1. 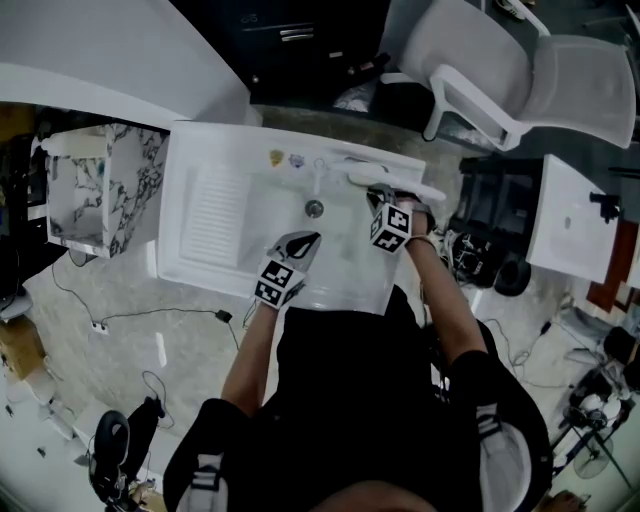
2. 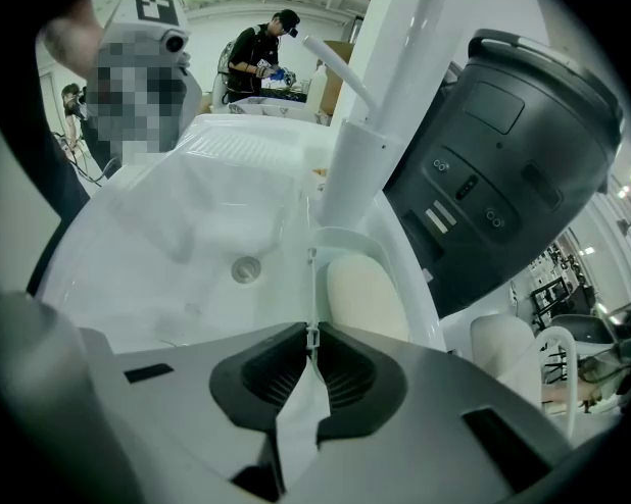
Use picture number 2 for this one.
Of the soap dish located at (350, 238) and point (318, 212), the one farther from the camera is point (318, 212).
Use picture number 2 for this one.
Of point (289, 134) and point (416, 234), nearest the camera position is point (289, 134).
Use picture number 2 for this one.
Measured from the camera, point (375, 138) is 8.8 centimeters away.
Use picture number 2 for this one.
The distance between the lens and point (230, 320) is 23.1 centimeters.
